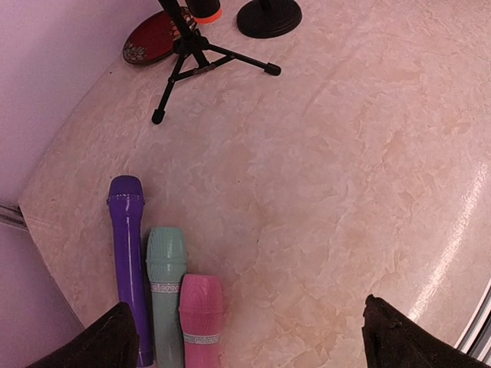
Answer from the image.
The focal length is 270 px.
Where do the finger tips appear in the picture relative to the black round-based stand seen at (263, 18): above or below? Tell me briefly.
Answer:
In the picture, the finger tips are below the black round-based stand seen at (263, 18).
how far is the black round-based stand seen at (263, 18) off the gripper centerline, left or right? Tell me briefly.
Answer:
Probably 2.9 centimetres right.
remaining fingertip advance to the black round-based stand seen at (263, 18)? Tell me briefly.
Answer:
Still 39.5 centimetres.
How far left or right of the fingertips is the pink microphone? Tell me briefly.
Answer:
Roughly 4.3 centimetres left.
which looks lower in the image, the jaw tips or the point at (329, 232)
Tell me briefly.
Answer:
The jaw tips are lower in the image.
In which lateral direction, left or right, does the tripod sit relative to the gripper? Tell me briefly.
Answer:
Left for the tripod.
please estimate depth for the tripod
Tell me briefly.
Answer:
Looks like 31.5 centimetres.
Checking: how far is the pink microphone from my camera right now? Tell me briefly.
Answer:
It's roughly 24.0 centimetres from the lens.
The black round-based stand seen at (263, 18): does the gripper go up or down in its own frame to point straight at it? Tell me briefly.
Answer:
It's up.
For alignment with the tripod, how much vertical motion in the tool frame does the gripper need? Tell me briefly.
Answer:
Just 11.2 centimetres up.
